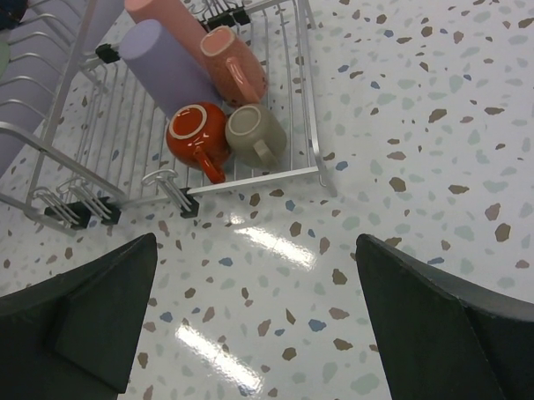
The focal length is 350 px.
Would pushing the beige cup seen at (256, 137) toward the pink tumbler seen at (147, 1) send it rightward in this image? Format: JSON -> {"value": "no"}
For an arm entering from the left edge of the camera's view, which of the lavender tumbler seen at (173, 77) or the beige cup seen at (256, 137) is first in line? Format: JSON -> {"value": "the lavender tumbler"}
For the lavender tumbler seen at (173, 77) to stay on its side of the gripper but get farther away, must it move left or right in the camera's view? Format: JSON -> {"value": "left"}
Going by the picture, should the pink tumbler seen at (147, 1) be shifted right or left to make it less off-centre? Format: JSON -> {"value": "right"}
